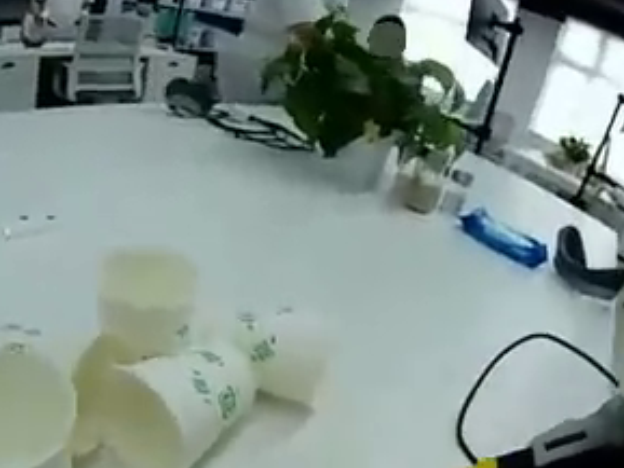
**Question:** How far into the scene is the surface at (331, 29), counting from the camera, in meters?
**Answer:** Around 0.833 meters.

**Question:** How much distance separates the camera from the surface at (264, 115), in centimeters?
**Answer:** Around 130.5 centimeters.

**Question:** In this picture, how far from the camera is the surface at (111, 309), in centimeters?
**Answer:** Around 24.5 centimeters.

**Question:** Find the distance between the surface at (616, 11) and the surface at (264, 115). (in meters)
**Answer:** Around 4.836 meters.

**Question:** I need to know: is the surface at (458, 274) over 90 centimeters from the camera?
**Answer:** No.

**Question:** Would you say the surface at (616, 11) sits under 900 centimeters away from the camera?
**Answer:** Yes.

